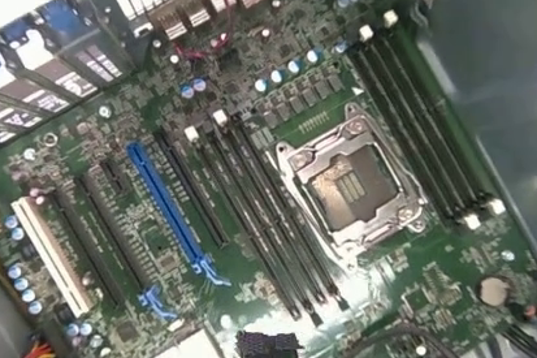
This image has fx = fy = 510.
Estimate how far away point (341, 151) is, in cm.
35.5
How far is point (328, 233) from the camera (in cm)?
35.4
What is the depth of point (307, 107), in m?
0.357
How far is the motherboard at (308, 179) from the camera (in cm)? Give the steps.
True span ≈ 30.7 cm
Edge pixels: (63, 329), (443, 98)
Apparent span = sqrt((443 - 63)^2 + (329 - 98)^2) = 445 px
Distance = focal length * true span / apparent span = 510 * 30.7 / 445 = 35.2 cm
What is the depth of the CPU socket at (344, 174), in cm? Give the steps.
True span ≈ 8.4 cm
Edge pixels: (319, 135), (385, 237)
Apparent span = sqrt((385 - 319)^2 + (237 - 135)^2) = 121 px
Distance = focal length * true span / apparent span = 510 * 8.4 / 121 = 35.4 cm
